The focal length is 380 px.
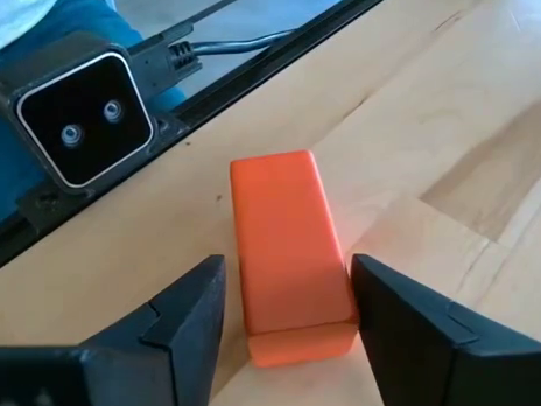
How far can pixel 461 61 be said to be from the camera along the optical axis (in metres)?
0.210

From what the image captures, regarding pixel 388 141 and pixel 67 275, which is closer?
pixel 67 275

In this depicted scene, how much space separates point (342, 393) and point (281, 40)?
197 mm

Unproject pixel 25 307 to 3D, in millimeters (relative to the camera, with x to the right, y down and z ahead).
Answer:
(-88, 37, 130)

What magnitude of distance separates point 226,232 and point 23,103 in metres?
0.082

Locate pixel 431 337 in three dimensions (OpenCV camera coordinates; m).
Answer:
(0.028, 0.023, 0.066)

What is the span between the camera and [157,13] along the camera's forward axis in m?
2.087

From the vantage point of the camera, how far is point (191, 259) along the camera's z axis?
0.140 metres

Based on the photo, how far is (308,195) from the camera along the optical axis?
0.390ft

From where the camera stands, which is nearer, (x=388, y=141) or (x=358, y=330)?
(x=358, y=330)

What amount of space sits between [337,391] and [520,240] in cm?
8.7

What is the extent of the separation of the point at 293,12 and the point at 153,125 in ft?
6.834

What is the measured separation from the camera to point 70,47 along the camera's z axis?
0.436 ft

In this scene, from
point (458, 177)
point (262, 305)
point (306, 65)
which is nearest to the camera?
point (262, 305)

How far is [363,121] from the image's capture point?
0.599 ft

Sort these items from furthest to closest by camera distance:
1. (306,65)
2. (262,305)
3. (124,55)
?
(306,65), (124,55), (262,305)

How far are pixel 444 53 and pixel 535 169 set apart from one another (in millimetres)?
91

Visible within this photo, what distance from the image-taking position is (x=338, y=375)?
0.114 metres

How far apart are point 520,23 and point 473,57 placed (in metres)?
0.051

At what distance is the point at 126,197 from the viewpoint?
0.523 ft

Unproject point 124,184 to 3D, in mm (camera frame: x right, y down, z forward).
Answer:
(-64, -8, 164)

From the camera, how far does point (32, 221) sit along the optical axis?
0.490 ft
